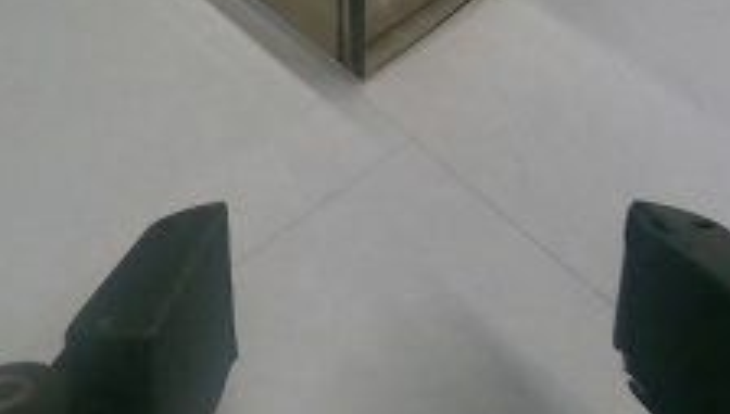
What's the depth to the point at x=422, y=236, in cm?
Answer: 14.4 centimetres.
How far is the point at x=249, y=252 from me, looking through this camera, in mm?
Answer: 141 millimetres.
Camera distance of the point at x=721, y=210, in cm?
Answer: 15.1 centimetres.
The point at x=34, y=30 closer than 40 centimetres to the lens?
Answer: Yes.
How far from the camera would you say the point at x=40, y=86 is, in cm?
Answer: 16.2 centimetres.
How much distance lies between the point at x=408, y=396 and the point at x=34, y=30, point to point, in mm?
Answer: 125 millimetres.
